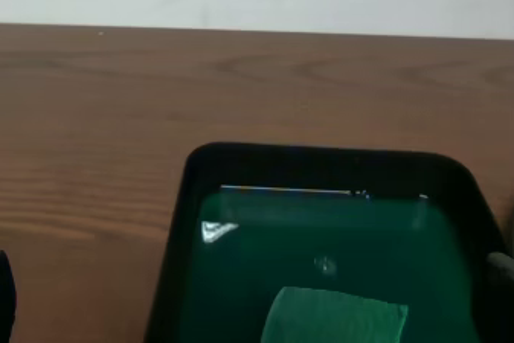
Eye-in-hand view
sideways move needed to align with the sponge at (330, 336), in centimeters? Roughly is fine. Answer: 4cm to the right to line up with the sponge at (330, 336).
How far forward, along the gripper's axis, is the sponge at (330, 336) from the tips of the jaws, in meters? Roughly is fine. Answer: The sponge at (330, 336): 0.09m.
